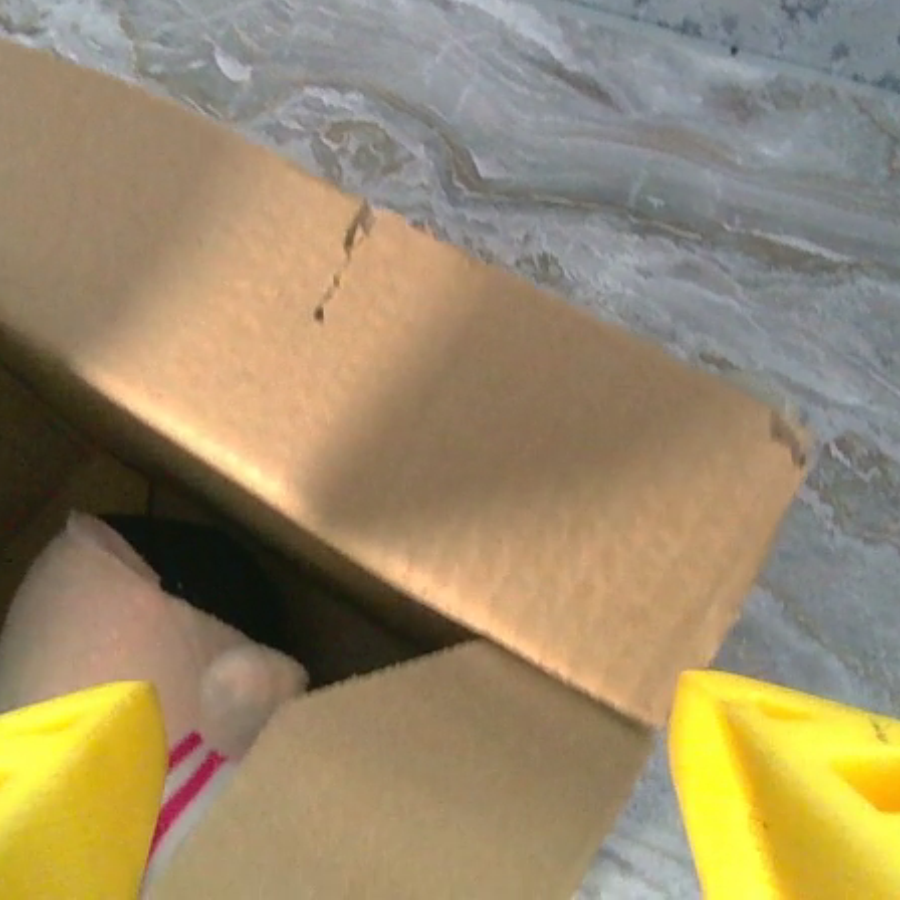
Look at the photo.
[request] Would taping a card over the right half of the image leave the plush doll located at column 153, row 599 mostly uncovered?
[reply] Yes.
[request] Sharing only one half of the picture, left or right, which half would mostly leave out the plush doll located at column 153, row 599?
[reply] Right.
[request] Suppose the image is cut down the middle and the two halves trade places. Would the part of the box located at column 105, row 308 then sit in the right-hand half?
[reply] Yes.
